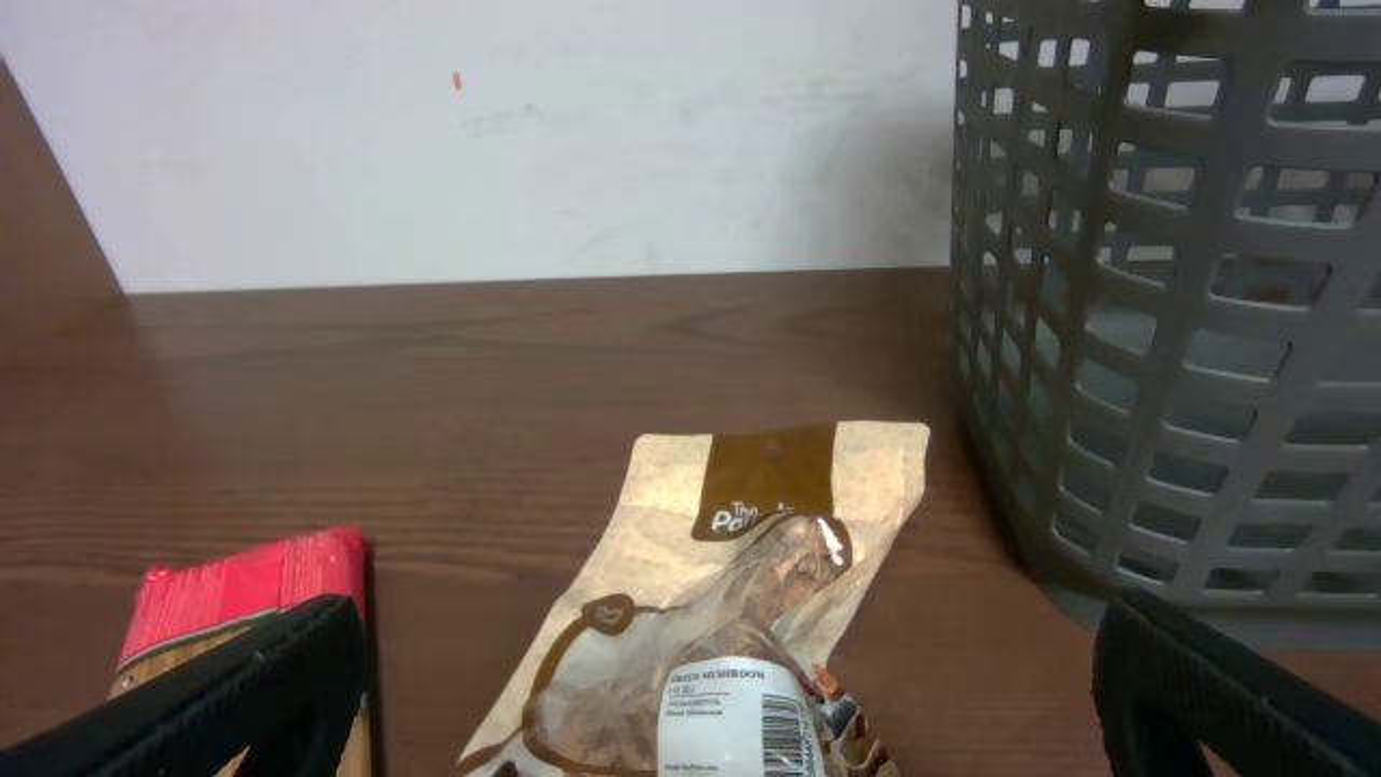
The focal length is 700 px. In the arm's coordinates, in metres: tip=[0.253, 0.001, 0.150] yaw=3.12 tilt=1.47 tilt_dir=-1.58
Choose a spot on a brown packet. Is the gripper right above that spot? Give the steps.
Brown packet: at (670, 683)
Spot straight below the gripper: below the picture
Gap right in the picture ≈ -0.013 m
Gap up in the picture ≈ 0.078 m
Picture right, in the arm's axes = (cos(yaw), sin(yaw)) = (cos(3.12), sin(3.12)) = (-1.000, 0.022)
Picture up, in the arm's axes = (-sin(yaw), cos(yaw)) = (-0.022, -1.000)
Move = gap right × picture right + gap up × picture up = -0.013 × (-1.000, 0.022) + 0.078 × (-0.022, -1.000) = (0.011, -0.078) m
Goal = tip + move = (0.253, 0.001) + (0.011, -0.078) = (0.264, -0.077) m
Distance to move = √(0.011² + (-0.078)²) = 0.079 m
Lined up (within 0.02 m)? 0.079 ≥ 0.02, so no
